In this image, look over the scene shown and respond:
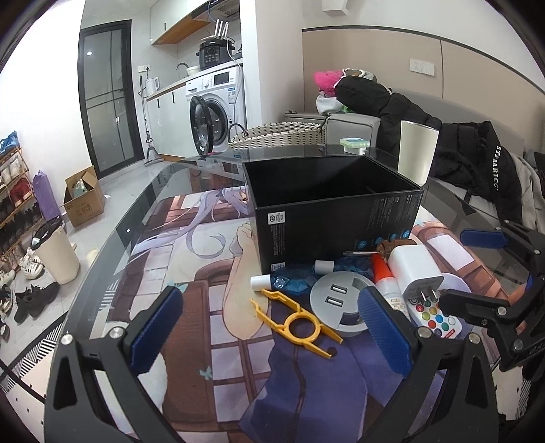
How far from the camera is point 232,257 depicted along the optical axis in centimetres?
21.6

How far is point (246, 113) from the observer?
119.1cm

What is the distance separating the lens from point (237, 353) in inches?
5.12

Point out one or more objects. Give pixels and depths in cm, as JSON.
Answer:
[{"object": "small green-topped white box", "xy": [354, 145], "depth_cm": 50.7}, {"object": "round grey USB hub", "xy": [337, 300], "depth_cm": 14.7}, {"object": "woven basket", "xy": [279, 135], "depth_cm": 87.8}, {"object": "white charger plug", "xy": [414, 269], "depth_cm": 14.1}, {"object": "open black box", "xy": [334, 204], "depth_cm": 16.6}, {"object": "white tumbler", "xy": [417, 152], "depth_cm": 31.4}]

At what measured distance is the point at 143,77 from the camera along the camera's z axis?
176.4 cm

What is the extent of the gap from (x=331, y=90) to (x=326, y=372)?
1277mm

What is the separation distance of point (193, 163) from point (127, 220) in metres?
0.308

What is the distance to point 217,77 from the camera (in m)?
1.111

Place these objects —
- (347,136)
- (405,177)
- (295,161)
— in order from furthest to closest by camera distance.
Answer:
(347,136) > (295,161) > (405,177)

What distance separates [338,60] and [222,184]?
142.5cm

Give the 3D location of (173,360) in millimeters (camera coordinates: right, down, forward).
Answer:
(-74, 100, 122)

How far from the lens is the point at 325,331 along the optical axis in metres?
0.137

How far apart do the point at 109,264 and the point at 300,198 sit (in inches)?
10.94

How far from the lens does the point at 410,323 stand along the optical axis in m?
0.070

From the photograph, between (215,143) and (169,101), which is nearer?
(215,143)

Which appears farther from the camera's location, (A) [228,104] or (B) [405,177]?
(A) [228,104]

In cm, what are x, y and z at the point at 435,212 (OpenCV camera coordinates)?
(27.9, -2.4, 27.5)

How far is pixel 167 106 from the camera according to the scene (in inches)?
69.39
